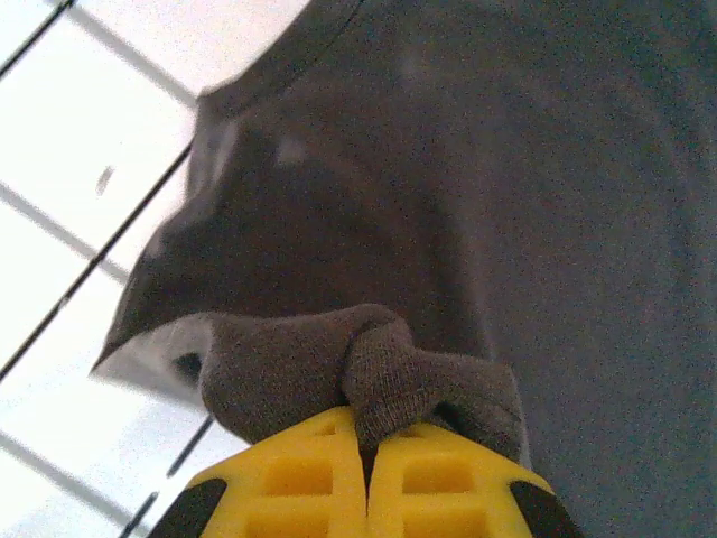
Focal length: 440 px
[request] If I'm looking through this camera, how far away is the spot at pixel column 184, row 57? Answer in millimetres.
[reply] The spot at pixel column 184, row 57 sits 248 mm from the camera.
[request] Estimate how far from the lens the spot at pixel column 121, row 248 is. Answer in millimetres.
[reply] As far as I can tell, the spot at pixel column 121, row 248 is 237 mm from the camera.
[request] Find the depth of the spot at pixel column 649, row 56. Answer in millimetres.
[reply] Seen from the camera, the spot at pixel column 649, row 56 lies at a depth of 294 mm.
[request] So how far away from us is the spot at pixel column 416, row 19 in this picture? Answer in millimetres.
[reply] The estimated depth of the spot at pixel column 416, row 19 from the camera is 271 mm.
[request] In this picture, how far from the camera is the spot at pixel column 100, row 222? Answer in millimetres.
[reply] From where the picture was taken, the spot at pixel column 100, row 222 is about 236 mm away.
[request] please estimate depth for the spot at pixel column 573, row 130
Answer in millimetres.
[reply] As far as I can tell, the spot at pixel column 573, row 130 is 282 mm from the camera.
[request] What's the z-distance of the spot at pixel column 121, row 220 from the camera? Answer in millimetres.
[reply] The range from the camera to the spot at pixel column 121, row 220 is 238 mm.
